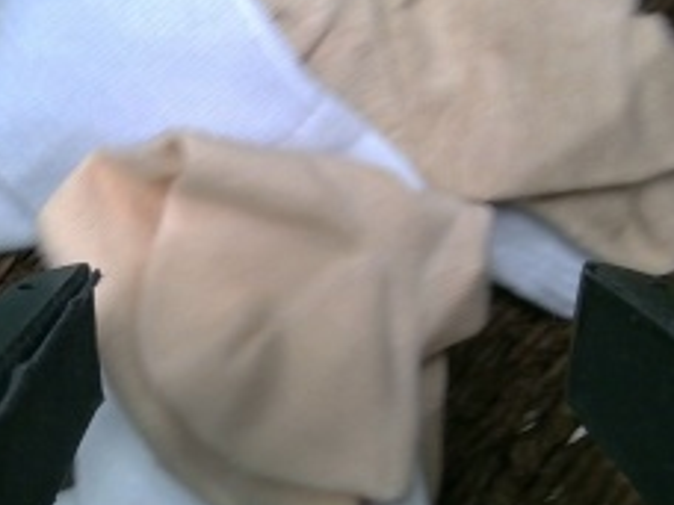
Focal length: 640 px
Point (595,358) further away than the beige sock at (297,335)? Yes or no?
no
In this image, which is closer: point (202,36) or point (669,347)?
point (669,347)
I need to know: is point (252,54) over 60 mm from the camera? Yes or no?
yes
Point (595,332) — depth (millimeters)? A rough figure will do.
approximately 94 mm
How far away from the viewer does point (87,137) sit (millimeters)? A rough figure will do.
approximately 133 mm
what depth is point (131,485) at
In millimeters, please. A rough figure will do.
approximately 136 mm
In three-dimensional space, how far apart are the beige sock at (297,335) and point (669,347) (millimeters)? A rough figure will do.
approximately 63 mm
